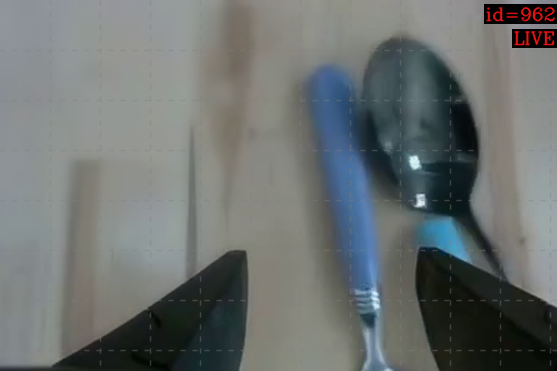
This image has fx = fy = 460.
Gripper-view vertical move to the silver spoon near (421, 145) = up
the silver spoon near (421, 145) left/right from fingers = 35 millimeters right
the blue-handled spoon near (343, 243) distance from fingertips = 65 millimeters
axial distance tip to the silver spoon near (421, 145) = 70 millimeters
